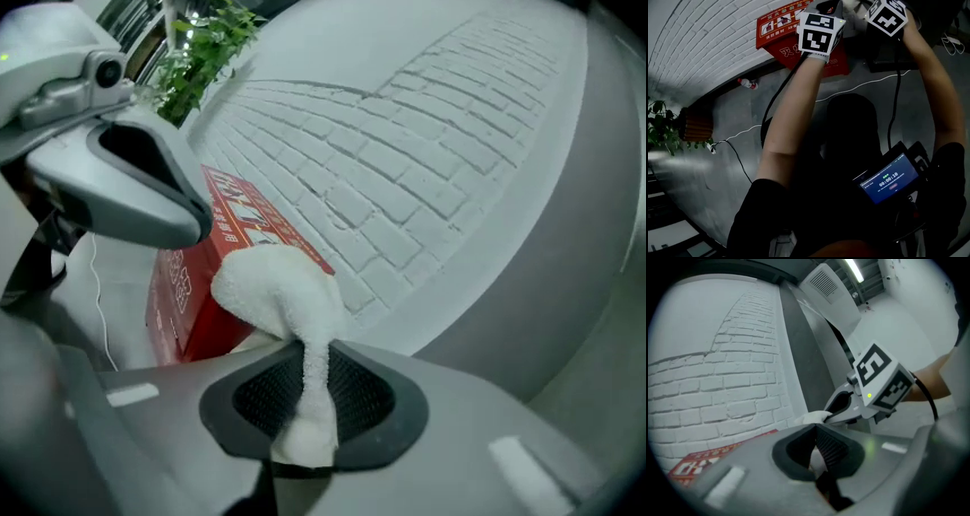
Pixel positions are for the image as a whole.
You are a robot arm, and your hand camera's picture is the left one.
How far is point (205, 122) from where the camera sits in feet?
3.357

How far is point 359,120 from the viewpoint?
359mm

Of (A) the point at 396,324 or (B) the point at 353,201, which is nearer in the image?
(A) the point at 396,324

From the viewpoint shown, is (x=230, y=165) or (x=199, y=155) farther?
(x=199, y=155)

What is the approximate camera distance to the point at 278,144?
0.496m

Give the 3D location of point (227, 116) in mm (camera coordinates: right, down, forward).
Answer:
(-571, -859, 773)

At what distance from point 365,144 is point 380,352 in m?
0.418

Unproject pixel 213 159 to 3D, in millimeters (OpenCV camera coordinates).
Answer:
(-578, -527, 744)

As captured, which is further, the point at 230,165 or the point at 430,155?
the point at 230,165

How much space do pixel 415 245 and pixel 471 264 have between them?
99 mm

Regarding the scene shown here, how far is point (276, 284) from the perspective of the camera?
109 millimetres

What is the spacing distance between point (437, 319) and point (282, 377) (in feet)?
0.847

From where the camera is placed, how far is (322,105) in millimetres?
423

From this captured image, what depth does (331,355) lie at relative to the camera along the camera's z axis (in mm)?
96

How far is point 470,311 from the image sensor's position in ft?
0.639

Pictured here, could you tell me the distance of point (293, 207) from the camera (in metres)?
0.431

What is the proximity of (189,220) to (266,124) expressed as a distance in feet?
2.350
